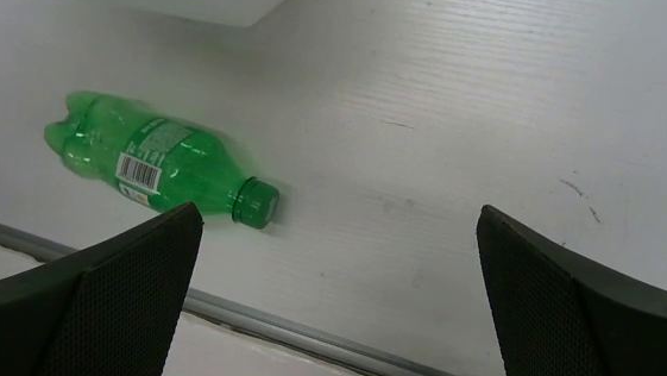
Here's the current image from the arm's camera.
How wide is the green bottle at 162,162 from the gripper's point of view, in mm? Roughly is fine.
56 mm.
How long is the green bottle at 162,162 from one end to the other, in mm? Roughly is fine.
155 mm.
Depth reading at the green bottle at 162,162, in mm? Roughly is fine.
284 mm.
